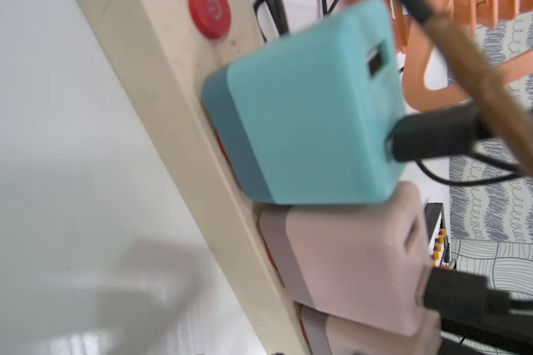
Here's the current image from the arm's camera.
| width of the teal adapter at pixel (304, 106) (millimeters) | 48 |
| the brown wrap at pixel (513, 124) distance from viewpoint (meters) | 0.05 |
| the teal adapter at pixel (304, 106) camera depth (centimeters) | 6 |
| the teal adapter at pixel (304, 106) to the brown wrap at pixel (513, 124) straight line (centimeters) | 4 |
